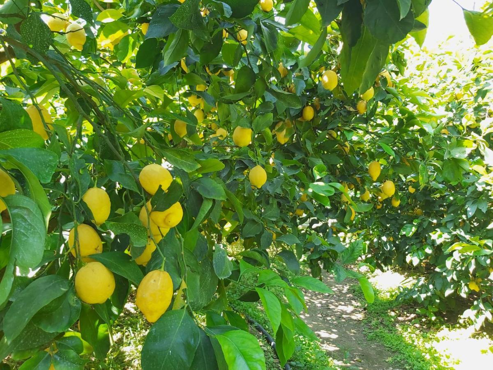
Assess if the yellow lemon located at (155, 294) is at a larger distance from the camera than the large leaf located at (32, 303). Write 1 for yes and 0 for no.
1

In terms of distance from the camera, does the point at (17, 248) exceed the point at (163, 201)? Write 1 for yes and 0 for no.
0

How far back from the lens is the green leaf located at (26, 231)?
Around 23.7 in.

